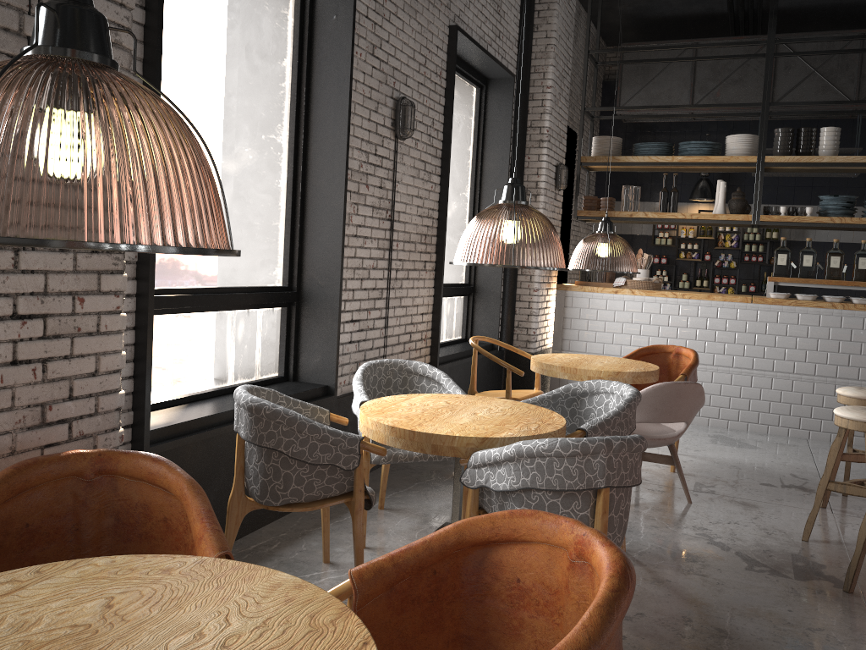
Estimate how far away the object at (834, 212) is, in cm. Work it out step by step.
Endpoints: (817, 212), (855, 213)
Physical size ≈ 38.3 cm
Apparent size = √((855 - 817)² + (213 - 212)²) = 38 px
Focal length ≈ 750 px
Distance from the camera = focal length · physical size / apparent size = 750 · 38.3 / 38 = 755.9 cm
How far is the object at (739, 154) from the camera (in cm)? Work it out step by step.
Endpoints: (725, 154), (757, 154)
Physical size ≈ 34.1 cm
Apparent size = 757 - 725 = 32 px
Distance from the camera = focal length · physical size / apparent size = 750 · 34.1 / 32 = 799.2 cm
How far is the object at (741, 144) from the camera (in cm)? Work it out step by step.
Endpoints: (725, 144), (757, 144)
Physical size ≈ 33.9 cm
Apparent size = 757 - 725 = 32 px
Distance from the camera = focal length · physical size / apparent size = 750 · 33.9 / 32 = 794.5 cm
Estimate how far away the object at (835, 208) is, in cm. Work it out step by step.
Endpoints: (818, 207), (856, 208)
Physical size ≈ 38.0 cm
Apparent size = √((856 - 818)² + (208 - 207)²) = 38 px
Distance from the camera = focal length · physical size / apparent size = 750 · 38.0 / 38 = 750.0 cm
